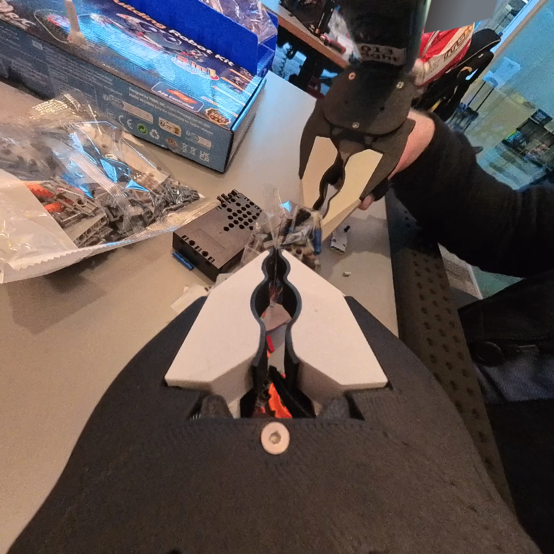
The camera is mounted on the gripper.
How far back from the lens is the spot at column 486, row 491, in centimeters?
roughly 4.5 cm

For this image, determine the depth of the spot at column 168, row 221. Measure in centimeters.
roughly 23.5 cm

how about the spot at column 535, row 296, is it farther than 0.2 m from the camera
yes

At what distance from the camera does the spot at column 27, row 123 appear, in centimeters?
roughly 21.9 cm

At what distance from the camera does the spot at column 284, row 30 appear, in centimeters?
roughly 132.7 cm

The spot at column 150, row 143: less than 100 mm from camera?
no

